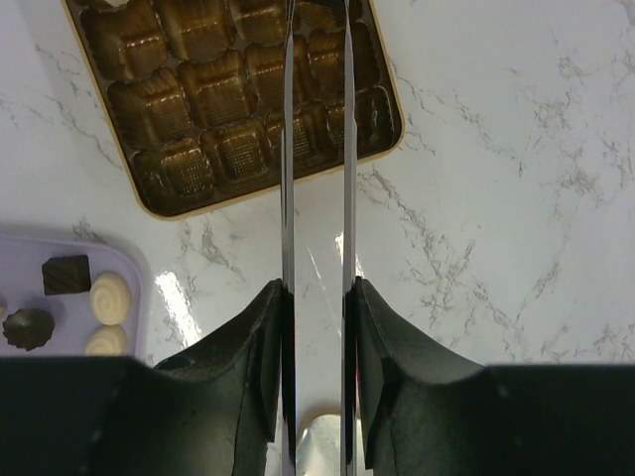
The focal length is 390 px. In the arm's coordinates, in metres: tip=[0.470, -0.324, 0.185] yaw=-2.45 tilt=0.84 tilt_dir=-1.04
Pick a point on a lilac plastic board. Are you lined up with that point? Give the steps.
Lilac plastic board: at (23, 255)
Where the gripper would land if lowered straight down: (283, 252)
Error right in the picture ≈ -0.188 m
Error up in the picture ≈ 0.001 m
Picture right, in the arm's axes = (cos(yaw), sin(yaw)) = (cos(-2.45), sin(-2.45)) = (-0.770, -0.638)
Picture up, in the arm's axes = (-sin(yaw), cos(yaw)) = (0.638, -0.770)
Move = error right · picture right + error up · picture up = -0.188 · (-0.770, -0.638) + 0.001 · (0.638, -0.770) = (0.145, 0.119) m
New position = tip + move = (0.470, -0.324) + (0.145, 0.119) = (0.615, -0.205) m
Length of the move = √(0.145² + 0.119²) = 0.188 m
Lined up (within 0.02 m)? 0.188 ≥ 0.02, so no
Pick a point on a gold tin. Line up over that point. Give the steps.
Gold tin: at (189, 71)
Where the gripper would land if lowered straight down: (283, 252)
Error right in the picture ≈ -0.064 m
Error up in the picture ≈ 0.122 m
Picture right, in the arm's axes = (cos(yaw), sin(yaw)) = (cos(-2.45), sin(-2.45)) = (-0.770, -0.638)
Picture up, in the arm's axes = (-sin(yaw), cos(yaw)) = (0.638, -0.770)
Move = error right · picture right + error up · picture up = -0.064 · (-0.770, -0.638) + 0.122 · (0.638, -0.770) = (0.127, -0.053) m
New position = tip + move = (0.470, -0.324) + (0.127, -0.053) = (0.597, -0.377) m
Length of the move = √(0.127² + (-0.053)²) = 0.138 m
Lined up already (within 0.02 m)? 0.138 ≥ 0.02, so no
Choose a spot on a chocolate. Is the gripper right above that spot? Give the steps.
Chocolate: at (66, 275)
Where the gripper would land if lowered straight down: (283, 252)
Error right in the picture ≈ -0.154 m
Error up in the picture ≈ -0.012 m
Picture right, in the arm's axes = (cos(yaw), sin(yaw)) = (cos(-2.45), sin(-2.45)) = (-0.770, -0.638)
Picture up, in the arm's axes = (-sin(yaw), cos(yaw)) = (0.638, -0.770)
Move = error right · picture right + error up · picture up = -0.154 · (-0.770, -0.638) + (-0.012) · (0.638, -0.770) = (0.111, 0.107) m
New position = tip + move = (0.470, -0.324) + (0.111, 0.107) = (0.581, -0.217) m
Length of the move = √(0.111² + 0.107²) = 0.154 m
Lined up (within 0.02 m)? 0.154 ≥ 0.02, so no
